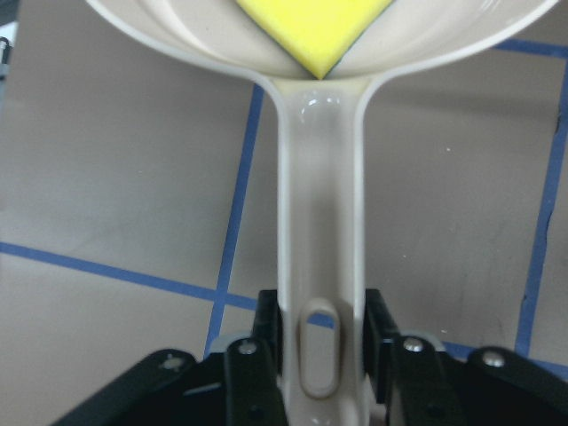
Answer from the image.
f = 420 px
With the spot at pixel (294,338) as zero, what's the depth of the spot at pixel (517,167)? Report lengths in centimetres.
17.7 centimetres
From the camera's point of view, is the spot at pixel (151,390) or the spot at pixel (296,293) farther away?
the spot at pixel (296,293)
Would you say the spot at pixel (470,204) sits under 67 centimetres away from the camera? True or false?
true
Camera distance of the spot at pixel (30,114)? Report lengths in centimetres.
37.8 centimetres
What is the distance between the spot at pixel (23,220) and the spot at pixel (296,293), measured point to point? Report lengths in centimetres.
33.6 centimetres
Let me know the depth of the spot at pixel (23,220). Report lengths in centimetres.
37.3 centimetres
